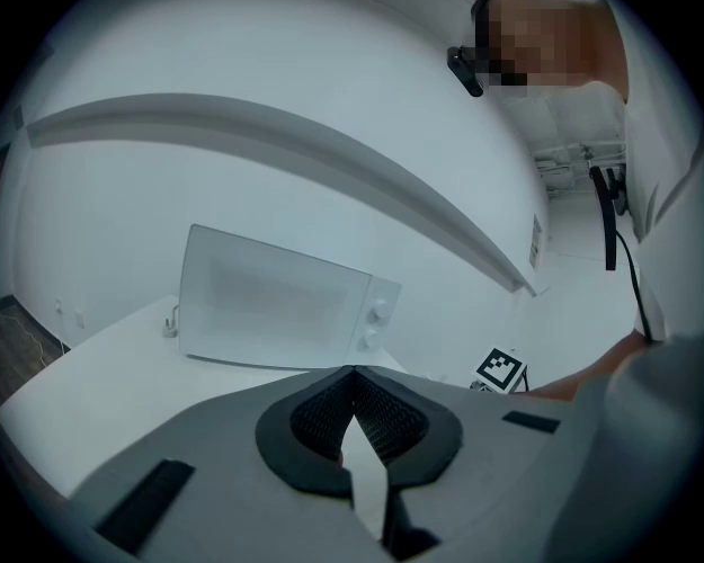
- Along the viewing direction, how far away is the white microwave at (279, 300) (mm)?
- 300mm
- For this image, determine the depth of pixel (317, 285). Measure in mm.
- 325mm
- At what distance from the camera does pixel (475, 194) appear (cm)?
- 80.9cm
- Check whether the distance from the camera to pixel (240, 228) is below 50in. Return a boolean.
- True
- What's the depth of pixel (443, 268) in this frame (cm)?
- 101.4cm
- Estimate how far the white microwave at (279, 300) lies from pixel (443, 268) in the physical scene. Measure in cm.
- 102.0cm
